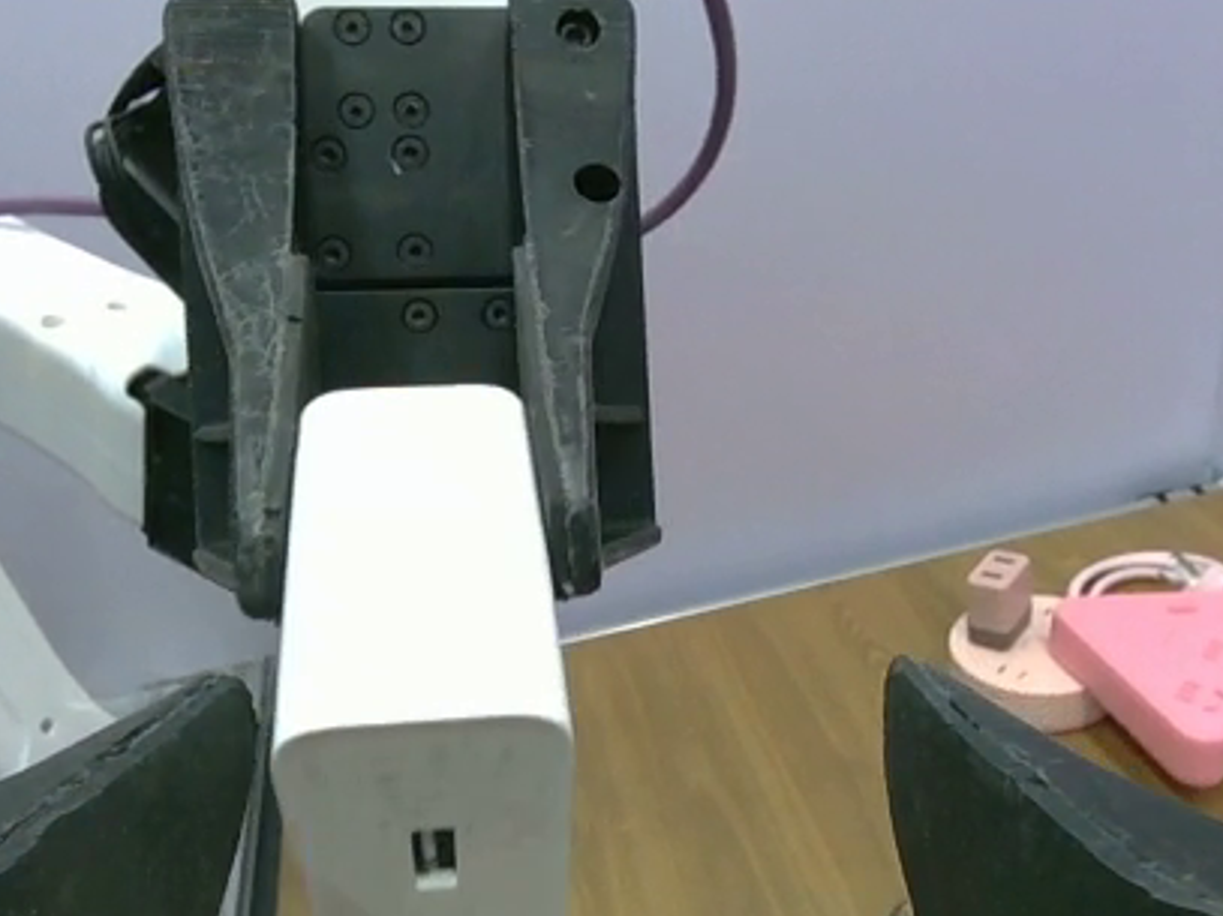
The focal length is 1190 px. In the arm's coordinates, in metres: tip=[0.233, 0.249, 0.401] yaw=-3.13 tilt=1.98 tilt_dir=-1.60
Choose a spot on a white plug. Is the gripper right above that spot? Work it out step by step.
White plug: at (425, 728)
Spot straight below the gripper: (565, 693)
Offset right in the picture ≈ -0.012 m
Offset up in the picture ≈ -0.023 m
Picture right, in the arm's axes = (cos(yaw), sin(yaw)) = (cos(-3.13), sin(-3.13)) = (-1.000, -0.012)
Picture up, in the arm's axes = (-sin(yaw), cos(yaw)) = (0.012, -1.000)
Move = offset right · picture right + offset up · picture up = -0.012 · (-1.000, -0.012) + (-0.023) · (0.012, -1.000) = (0.012, 0.023) m
Target = tip + move = (0.233, 0.249) + (0.012, 0.023) = (0.245, 0.272) m
Length of the move = √(0.012² + 0.023²) = 0.026 m
Lined up (within 0.02 m)? 0.026 ≥ 0.02, so no
